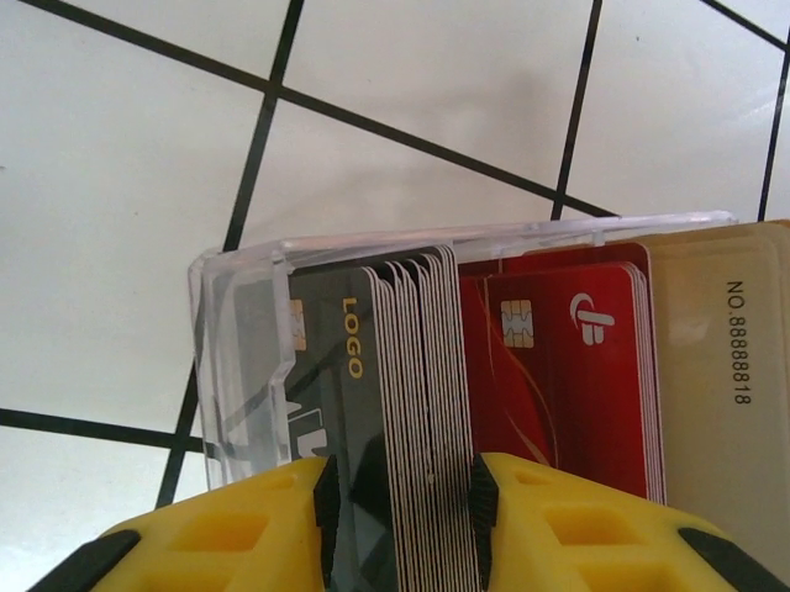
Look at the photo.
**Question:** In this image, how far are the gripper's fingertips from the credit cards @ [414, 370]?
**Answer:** About 2.2 centimeters

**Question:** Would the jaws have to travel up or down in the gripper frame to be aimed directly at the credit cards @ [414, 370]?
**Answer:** Up

